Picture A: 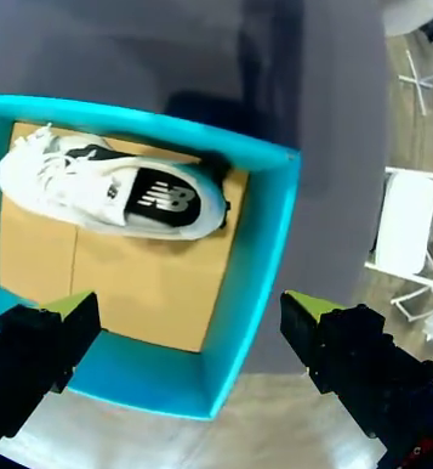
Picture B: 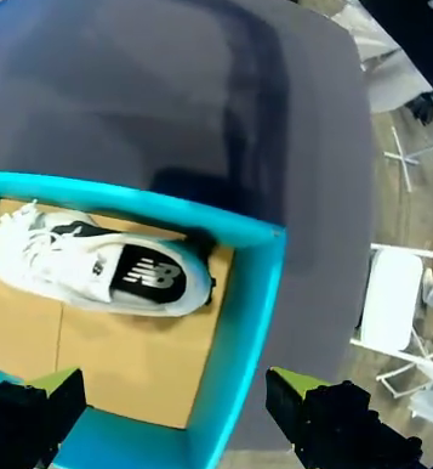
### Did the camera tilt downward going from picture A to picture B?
No.

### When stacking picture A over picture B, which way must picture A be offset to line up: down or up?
Down.

